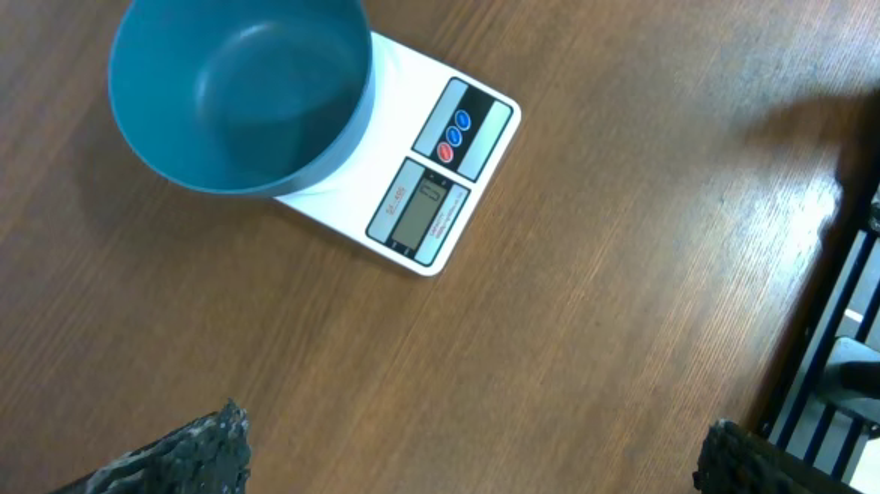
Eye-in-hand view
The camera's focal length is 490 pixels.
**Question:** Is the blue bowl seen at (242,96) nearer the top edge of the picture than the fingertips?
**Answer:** Yes

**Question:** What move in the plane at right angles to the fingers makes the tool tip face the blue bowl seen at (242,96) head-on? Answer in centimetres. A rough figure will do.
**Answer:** Left by 18cm, then up by 3cm

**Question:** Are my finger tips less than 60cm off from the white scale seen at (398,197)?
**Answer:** Yes

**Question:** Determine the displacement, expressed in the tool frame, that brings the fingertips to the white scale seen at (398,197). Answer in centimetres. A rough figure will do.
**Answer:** Left by 6cm, then down by 4cm, then forward by 28cm

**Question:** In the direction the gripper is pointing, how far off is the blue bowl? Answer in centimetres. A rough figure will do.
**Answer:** About 31cm

